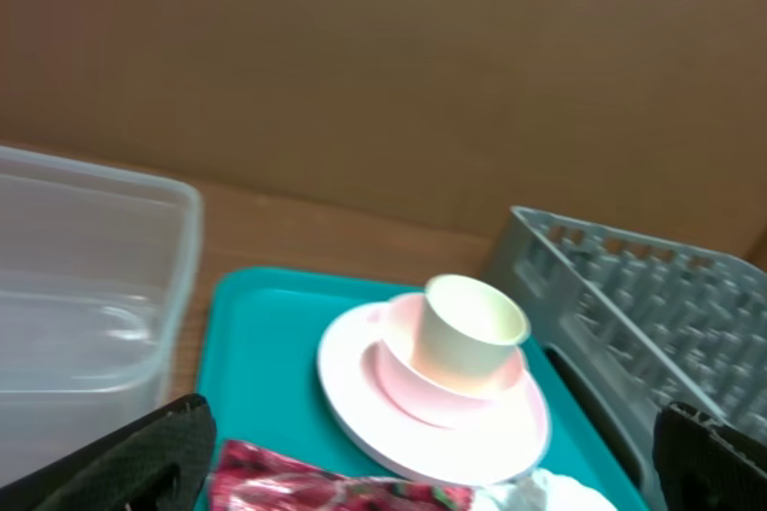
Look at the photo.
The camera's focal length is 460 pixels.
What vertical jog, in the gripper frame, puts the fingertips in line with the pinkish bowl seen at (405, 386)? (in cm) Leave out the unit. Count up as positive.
-14.9
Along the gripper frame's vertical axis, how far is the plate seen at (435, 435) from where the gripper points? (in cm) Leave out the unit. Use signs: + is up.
-18.0
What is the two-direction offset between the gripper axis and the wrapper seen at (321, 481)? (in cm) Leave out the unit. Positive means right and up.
-6.0, -14.2
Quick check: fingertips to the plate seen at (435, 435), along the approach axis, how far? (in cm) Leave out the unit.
16.3
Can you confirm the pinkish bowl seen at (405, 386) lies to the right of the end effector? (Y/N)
N
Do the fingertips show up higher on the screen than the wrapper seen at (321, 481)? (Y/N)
Y
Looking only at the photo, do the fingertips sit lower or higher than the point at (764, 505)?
higher
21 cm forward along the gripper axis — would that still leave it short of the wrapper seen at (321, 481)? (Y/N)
N
